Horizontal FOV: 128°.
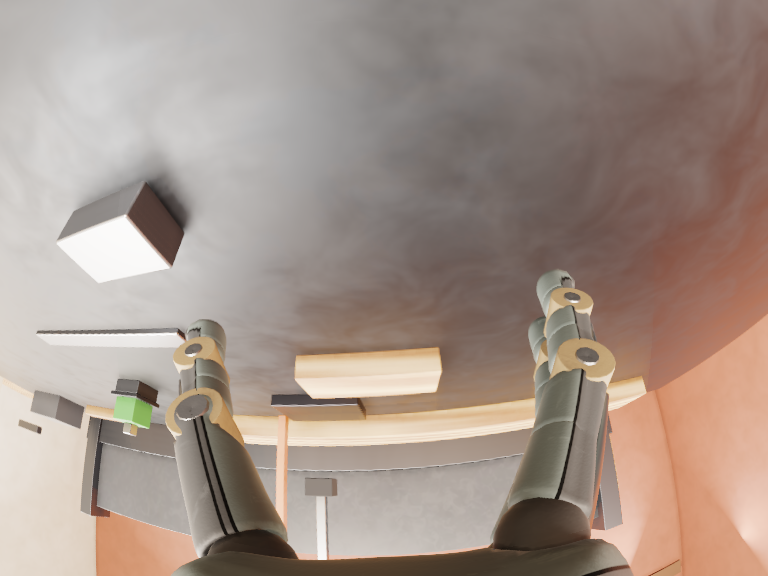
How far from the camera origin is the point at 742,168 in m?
0.15

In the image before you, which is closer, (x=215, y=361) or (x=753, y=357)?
(x=215, y=361)

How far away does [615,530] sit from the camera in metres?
2.09

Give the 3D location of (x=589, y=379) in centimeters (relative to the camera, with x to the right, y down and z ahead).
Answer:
(4.4, 2.0, 6.3)

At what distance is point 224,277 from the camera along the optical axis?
9.66 inches

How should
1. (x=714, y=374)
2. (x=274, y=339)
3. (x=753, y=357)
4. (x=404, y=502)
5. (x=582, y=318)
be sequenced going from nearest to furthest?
1. (x=582, y=318)
2. (x=274, y=339)
3. (x=404, y=502)
4. (x=753, y=357)
5. (x=714, y=374)

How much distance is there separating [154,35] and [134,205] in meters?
0.09

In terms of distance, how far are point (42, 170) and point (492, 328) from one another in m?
0.41

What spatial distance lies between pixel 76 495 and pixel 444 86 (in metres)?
4.46

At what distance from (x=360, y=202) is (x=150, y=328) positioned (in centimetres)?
28.6

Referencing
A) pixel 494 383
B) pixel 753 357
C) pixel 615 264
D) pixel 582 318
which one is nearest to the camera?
pixel 582 318

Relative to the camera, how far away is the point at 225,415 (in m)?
0.07

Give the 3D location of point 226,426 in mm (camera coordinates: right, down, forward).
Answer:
(-39, 34, 74)

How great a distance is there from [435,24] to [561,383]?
0.442ft

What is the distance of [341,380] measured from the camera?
14.24 inches

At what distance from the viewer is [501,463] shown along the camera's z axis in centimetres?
77.8

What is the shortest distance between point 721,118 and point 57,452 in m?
4.37

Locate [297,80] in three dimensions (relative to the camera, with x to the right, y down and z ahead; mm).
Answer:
(-38, -90, 127)

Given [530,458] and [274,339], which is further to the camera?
[274,339]

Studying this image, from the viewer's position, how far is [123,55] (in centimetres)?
9.8

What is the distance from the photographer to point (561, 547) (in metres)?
0.03

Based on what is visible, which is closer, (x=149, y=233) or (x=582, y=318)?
(x=582, y=318)

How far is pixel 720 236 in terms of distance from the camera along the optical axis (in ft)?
0.72
